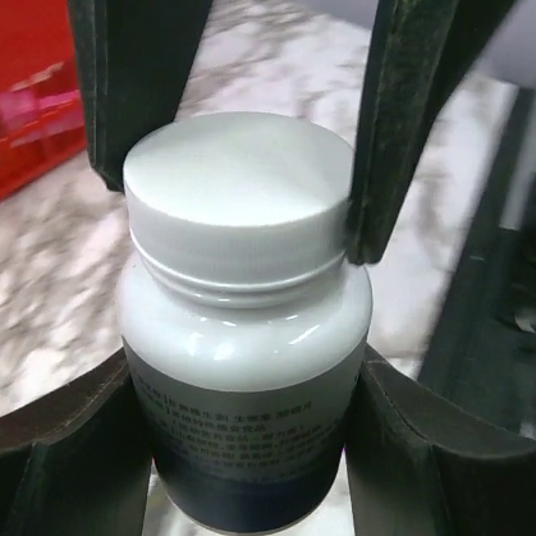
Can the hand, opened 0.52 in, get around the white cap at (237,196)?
No.

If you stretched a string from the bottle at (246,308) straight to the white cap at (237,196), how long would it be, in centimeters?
1.7 cm.

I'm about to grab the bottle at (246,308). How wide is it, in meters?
0.045 m.

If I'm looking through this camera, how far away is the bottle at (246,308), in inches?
3.1 in.

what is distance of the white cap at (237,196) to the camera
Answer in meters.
0.072 m.

